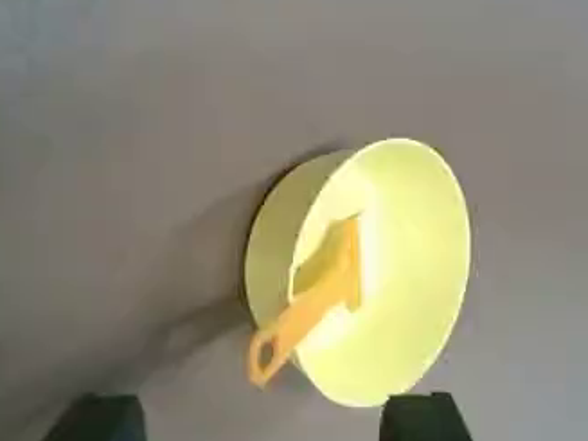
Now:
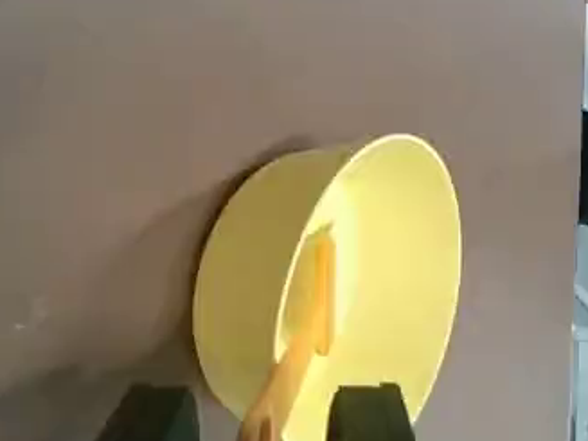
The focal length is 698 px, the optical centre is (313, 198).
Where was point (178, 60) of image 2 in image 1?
[226, 93]
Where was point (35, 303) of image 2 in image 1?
[127, 262]
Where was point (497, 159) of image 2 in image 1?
[541, 157]
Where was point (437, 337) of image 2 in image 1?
[451, 304]
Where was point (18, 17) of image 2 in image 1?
[111, 75]
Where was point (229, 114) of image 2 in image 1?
[268, 130]
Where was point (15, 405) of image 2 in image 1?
[115, 330]
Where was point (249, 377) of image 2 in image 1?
[277, 320]
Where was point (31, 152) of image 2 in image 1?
[122, 162]
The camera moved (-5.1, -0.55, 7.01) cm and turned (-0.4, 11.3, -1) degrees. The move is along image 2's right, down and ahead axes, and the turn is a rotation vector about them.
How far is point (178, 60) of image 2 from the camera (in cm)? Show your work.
Same point in image 1: (226, 93)
Lens distortion: small
Without the rotation = (226, 93) rotated by (0.4, -11.3, 1) degrees = (83, 80)
Parallax in x = 83 - 178 = -95 px
Pixels from centre = 83 - 313 = -230 px
Depth = (focal length × move right - pixels from centre × move ahead) / parallax = (698 × (-5.1) - (-230) × 7.01) / (-95) = (-3559.8 - (-1612.3)) / (-95) = -1947.5 / (-95) = 20.5 cm
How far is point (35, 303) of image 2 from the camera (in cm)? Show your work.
Same point in image 1: (127, 262)
Lens distortion: small
Without the rotation = (127, 262) rotated by (0.4, -11.3, 1) degrees = (-32, 257)
Parallax in x = -32 - 35 = -67 px
Pixels from centre = -32 - 313 = -345 px
Depth = (focal length × move right - pixels from centre × move ahead) / parallax = (698 × (-5.1) - (-345) × 7.01) / (-67) = (-3559.8 - (-2418.45)) / (-67) = -1141.35 / (-67) = 17.0 cm
